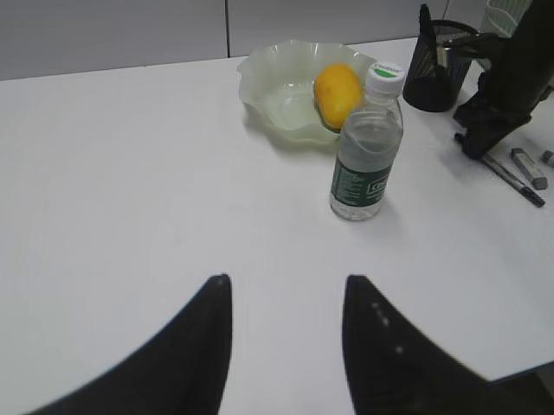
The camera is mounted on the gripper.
By the rule that equal-sized things look smaller with distance, which of two equal-sized objects at these positions would seem largest, the bottle cap @ (385,78) or the mango? the bottle cap
Does a leftward nudge carry the bottle cap @ (385,78) away from the centre or toward the centre of the image? toward the centre
If the gripper traveled in a straight line from the camera to each object, which trip would be shorter, the mango or the bottle cap @ (385,78)? the bottle cap
